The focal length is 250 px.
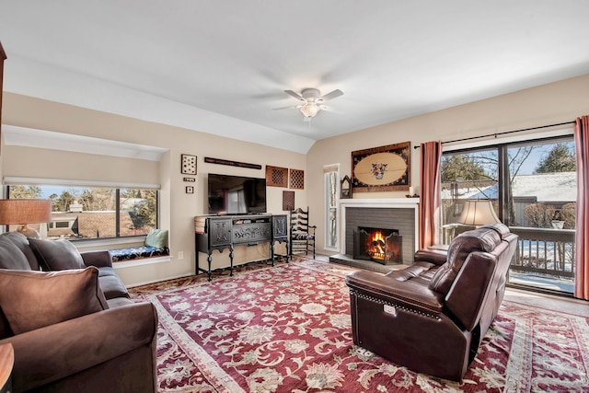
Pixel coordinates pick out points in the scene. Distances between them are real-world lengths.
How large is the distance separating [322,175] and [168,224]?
3389 millimetres

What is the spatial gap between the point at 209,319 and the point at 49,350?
173 centimetres

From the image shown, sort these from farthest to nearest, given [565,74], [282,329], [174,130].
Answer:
[174,130] > [565,74] > [282,329]

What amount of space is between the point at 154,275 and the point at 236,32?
354 centimetres

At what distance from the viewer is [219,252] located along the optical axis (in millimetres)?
4590

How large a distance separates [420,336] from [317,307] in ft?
4.55

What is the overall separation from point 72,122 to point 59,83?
0.47 metres

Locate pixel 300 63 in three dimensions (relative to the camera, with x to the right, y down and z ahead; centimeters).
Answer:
(7, -145, 277)

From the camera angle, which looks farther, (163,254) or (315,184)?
(315,184)

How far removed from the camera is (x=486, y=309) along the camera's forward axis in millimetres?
1893

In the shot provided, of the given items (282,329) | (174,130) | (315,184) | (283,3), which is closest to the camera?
(283,3)

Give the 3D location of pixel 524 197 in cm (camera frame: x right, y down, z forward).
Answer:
(321, 1, 353)

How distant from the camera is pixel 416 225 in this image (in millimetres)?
4328

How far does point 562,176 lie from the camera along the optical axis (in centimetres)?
330

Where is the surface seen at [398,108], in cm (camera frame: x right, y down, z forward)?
(168, -143, 409)

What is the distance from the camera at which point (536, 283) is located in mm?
3482

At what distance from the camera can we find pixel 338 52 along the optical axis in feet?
8.48

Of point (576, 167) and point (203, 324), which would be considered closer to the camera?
point (203, 324)

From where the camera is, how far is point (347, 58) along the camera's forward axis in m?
2.68

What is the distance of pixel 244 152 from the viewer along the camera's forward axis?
506cm

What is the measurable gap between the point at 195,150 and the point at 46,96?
189cm

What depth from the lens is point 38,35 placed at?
7.52ft
